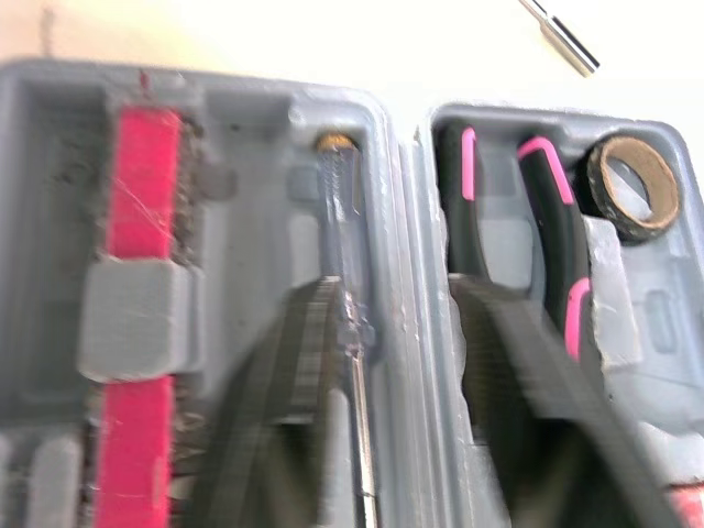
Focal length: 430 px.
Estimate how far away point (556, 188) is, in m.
0.151
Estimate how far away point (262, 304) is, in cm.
13.0
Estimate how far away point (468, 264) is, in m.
0.137
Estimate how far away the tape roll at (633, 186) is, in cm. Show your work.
Actual size ≈ 4.2 cm
Edge pixels: (602, 142), (664, 231)
Size in pixels = sqrt((664 - 602)^2 + (231 - 142)^2) = 108 px
Depth = focal length * actual size / size in pixels = 430 * 4.2 / 108 = 16.7 cm
